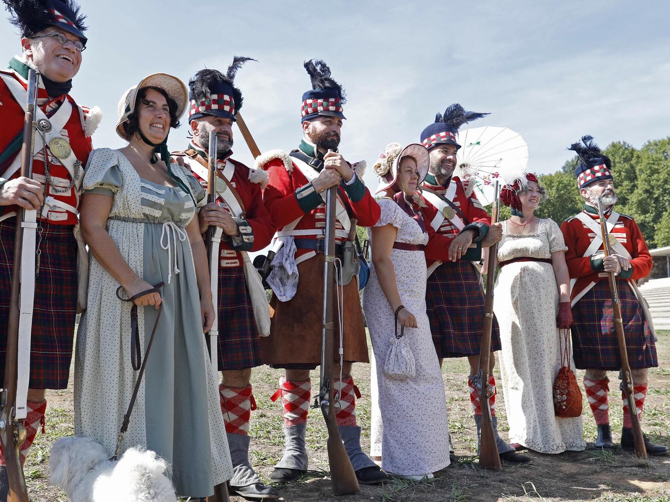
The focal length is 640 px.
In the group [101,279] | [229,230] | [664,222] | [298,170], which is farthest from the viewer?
[664,222]

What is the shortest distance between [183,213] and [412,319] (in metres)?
1.83

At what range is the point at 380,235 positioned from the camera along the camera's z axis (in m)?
4.52

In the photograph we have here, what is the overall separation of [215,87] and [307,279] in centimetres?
142

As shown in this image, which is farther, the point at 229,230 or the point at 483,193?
the point at 483,193

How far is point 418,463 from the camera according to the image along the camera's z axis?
14.0ft

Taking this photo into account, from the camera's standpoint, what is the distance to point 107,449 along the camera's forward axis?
2.87 metres

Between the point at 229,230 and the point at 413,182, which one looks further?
the point at 413,182

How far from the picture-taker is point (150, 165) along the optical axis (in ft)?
10.9

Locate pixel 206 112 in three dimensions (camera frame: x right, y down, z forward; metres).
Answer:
(-0.84, -0.90, 4.13)

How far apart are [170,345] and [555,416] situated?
11.5ft

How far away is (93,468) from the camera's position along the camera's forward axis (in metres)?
2.71

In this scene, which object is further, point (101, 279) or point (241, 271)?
point (241, 271)

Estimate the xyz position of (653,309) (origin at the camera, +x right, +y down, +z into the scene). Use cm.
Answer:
(1640, 299, 3302)

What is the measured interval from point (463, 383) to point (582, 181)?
14.0 feet

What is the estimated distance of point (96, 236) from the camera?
117 inches

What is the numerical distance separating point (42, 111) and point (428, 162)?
9.04 feet

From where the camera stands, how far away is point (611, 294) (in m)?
5.52

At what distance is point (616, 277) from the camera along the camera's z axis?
5582mm

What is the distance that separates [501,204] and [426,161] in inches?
46.8

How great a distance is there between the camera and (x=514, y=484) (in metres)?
4.23

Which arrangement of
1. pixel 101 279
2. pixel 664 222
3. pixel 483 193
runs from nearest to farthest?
1. pixel 101 279
2. pixel 483 193
3. pixel 664 222

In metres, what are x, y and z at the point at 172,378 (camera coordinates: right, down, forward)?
(-0.79, 0.62, 3.08)
